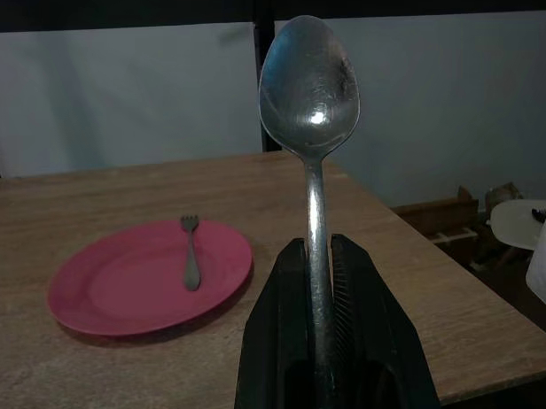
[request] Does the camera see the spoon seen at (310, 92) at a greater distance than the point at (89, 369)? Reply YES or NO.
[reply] NO
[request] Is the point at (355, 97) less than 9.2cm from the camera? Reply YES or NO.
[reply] NO
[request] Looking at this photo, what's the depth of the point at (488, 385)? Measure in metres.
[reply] 0.231m
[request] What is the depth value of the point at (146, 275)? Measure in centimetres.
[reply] 37.0cm
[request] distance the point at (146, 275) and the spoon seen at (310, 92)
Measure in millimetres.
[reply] 307mm
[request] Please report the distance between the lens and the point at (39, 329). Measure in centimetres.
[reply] 30.7cm
